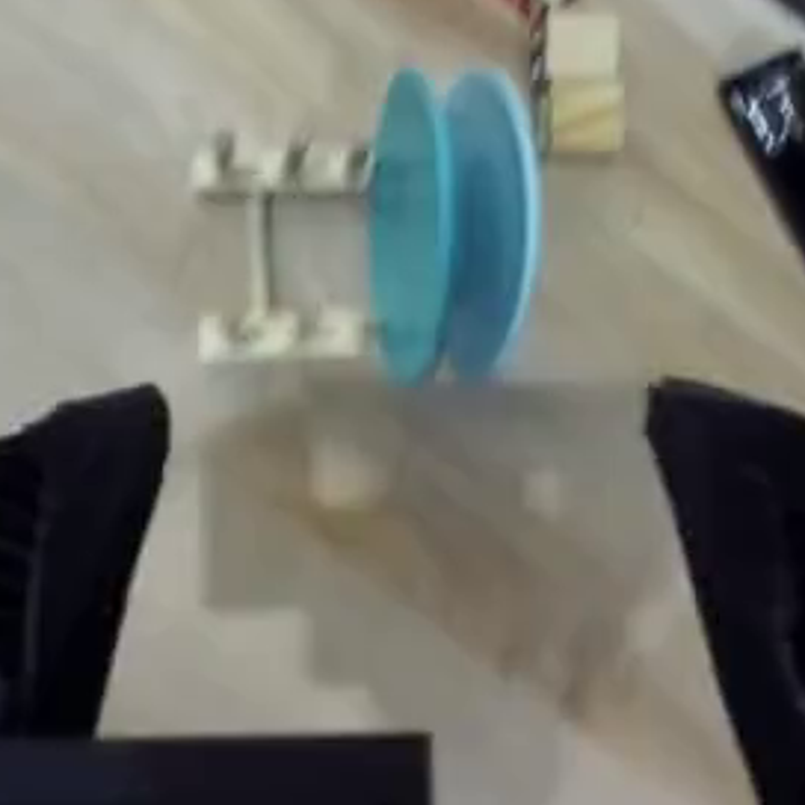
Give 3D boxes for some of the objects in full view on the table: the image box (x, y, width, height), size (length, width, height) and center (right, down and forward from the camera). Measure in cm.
light blue plastic spool: [367, 71, 175, 311], [10.5, 4.3, 11.1], [1.4, -6.1, 39.6] cm
white plastic bracket: [192, 133, 181, 231], [8.9, 6.8, 3.3], [-4.7, -6.0, 42.7] cm

